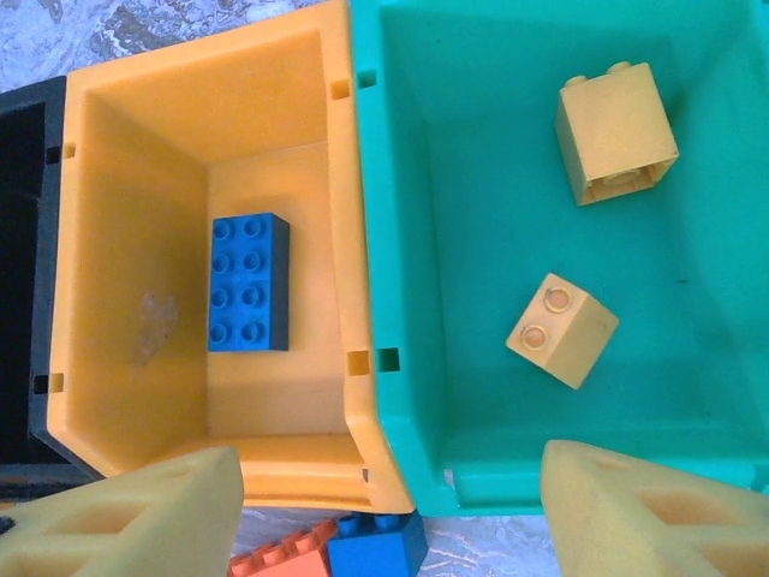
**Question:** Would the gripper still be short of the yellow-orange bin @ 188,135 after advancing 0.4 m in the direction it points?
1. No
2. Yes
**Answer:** 1.

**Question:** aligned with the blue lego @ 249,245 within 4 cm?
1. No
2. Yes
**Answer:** 1.

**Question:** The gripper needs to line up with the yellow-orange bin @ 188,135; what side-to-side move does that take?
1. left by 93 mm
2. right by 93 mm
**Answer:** 1.

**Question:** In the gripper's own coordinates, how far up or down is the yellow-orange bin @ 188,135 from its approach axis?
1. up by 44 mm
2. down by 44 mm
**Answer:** 1.

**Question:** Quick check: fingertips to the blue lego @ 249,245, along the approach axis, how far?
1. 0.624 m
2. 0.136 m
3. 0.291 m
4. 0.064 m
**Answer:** 2.

